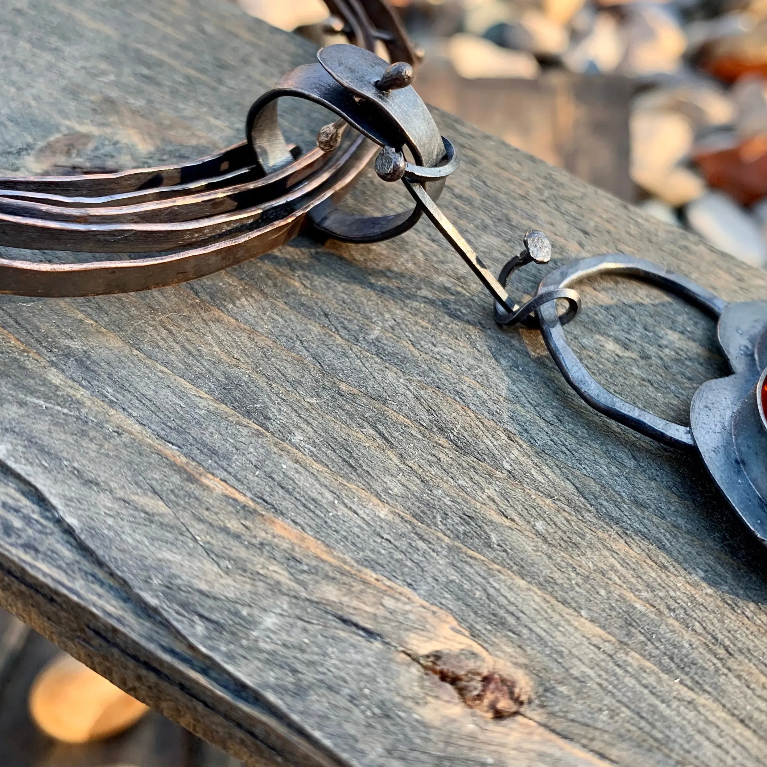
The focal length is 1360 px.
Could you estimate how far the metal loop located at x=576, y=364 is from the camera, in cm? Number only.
15.5
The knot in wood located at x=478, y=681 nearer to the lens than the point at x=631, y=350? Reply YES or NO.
YES
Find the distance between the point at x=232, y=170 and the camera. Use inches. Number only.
6.4
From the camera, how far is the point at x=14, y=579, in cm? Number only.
13.2
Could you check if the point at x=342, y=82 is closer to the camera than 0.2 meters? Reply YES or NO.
YES
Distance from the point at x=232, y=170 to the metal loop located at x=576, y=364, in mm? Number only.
47
